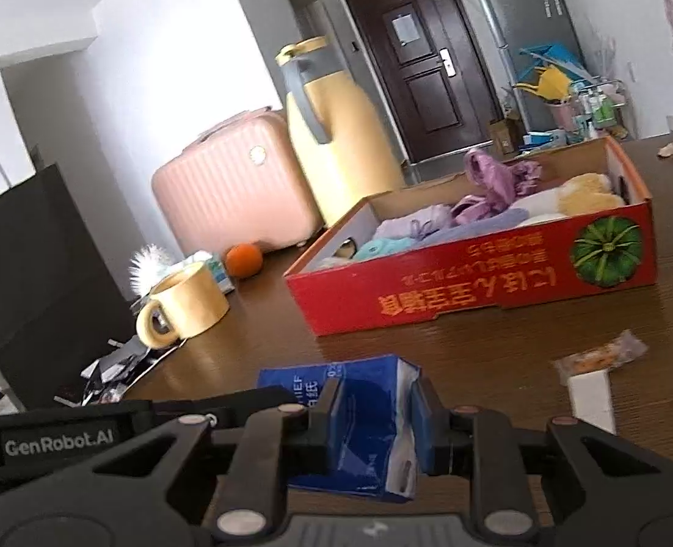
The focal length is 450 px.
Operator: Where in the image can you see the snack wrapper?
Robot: column 600, row 358
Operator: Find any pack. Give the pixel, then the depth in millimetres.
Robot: column 364, row 422, 131 mm
